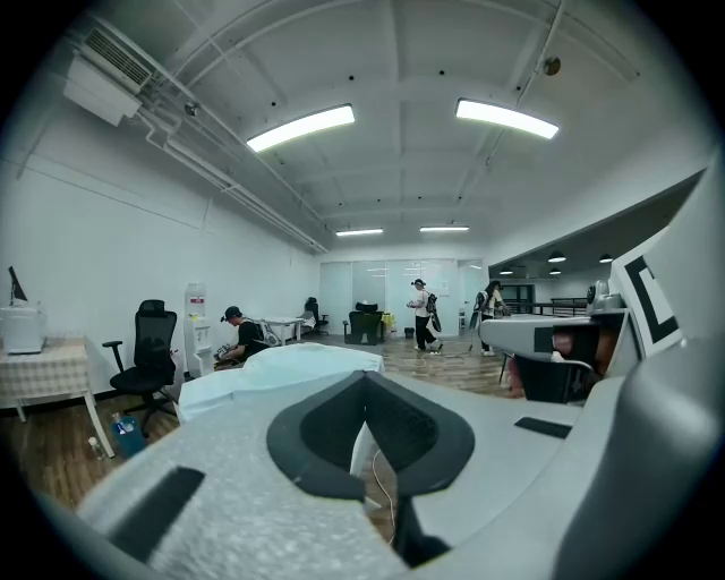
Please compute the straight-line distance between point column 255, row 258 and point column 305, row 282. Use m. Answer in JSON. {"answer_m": 1.9}
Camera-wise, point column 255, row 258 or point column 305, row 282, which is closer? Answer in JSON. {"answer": "point column 255, row 258"}
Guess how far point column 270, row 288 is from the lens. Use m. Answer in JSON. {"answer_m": 3.4}
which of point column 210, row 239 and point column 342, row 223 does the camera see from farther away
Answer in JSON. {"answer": "point column 342, row 223"}
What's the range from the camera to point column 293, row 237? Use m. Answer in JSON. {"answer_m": 4.3}
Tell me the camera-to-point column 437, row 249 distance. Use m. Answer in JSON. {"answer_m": 4.9}
